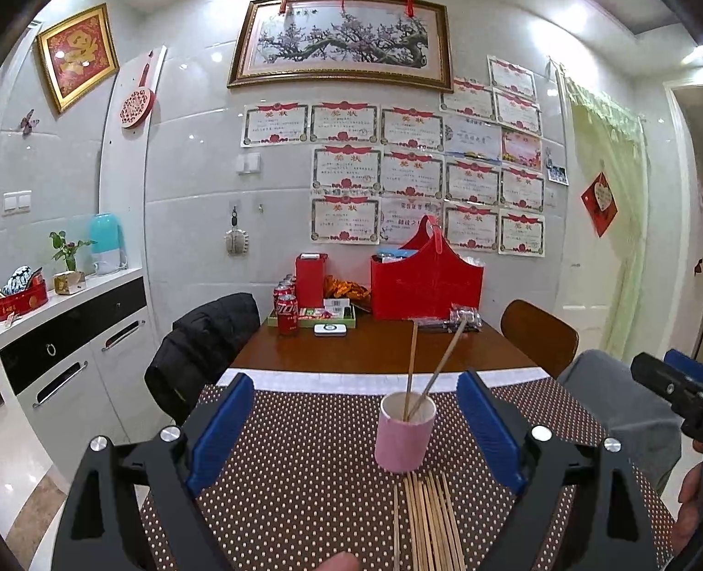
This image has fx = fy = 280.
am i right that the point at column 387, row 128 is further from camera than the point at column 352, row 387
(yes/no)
Yes.
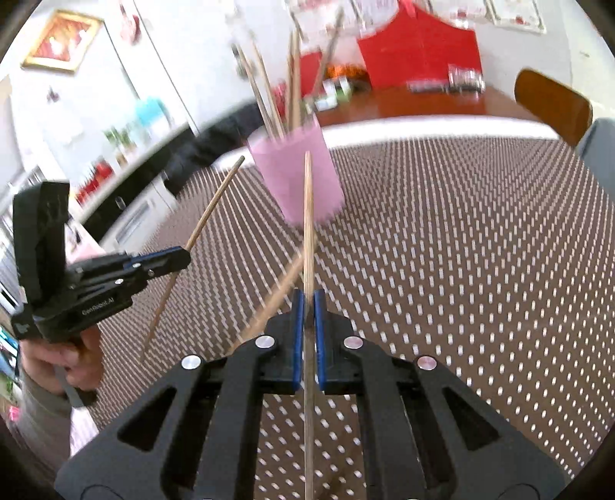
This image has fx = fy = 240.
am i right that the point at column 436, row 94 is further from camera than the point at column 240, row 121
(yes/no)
No.
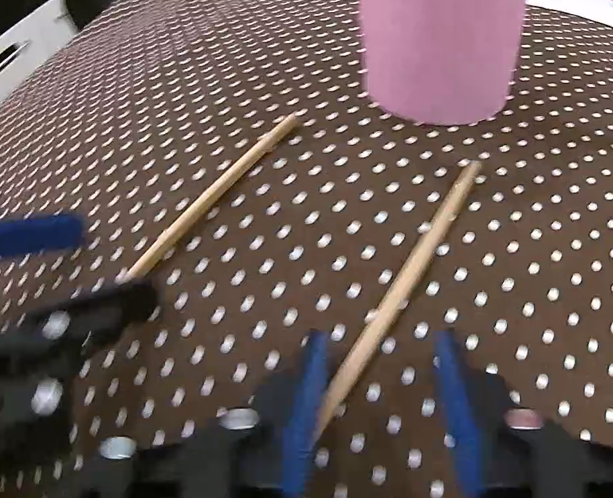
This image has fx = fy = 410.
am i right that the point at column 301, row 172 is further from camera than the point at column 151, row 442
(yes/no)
Yes.
